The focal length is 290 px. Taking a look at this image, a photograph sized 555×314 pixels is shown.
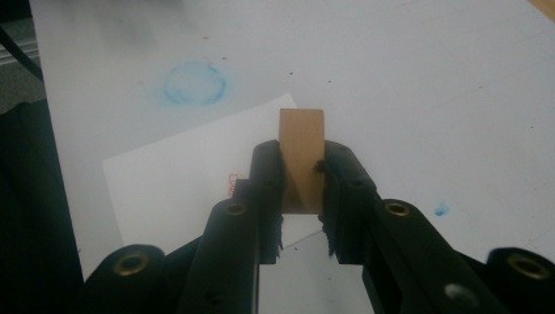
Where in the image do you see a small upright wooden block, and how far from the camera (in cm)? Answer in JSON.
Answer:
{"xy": [301, 140], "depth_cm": 9.7}

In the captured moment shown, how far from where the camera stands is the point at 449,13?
0.304 metres

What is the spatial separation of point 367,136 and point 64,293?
222mm

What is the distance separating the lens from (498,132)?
0.784 ft

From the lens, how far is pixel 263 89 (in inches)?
9.18

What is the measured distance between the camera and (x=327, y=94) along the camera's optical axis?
0.238 m

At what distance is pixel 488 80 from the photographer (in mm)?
266

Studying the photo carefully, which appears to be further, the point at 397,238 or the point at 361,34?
the point at 361,34

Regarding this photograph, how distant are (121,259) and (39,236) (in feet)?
0.525

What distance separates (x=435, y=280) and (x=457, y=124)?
23.0 centimetres

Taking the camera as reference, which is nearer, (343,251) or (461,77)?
(343,251)

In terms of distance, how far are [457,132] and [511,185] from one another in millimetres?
55

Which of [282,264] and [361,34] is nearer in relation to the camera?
[282,264]

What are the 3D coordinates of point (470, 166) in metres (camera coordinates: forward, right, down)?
(0.221, 0.151, 0.008)

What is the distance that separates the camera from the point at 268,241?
0.078 m

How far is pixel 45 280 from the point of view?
163 millimetres

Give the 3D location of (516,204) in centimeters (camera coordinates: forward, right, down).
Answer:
(21.1, 17.9, 3.6)

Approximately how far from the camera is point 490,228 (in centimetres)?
20.0
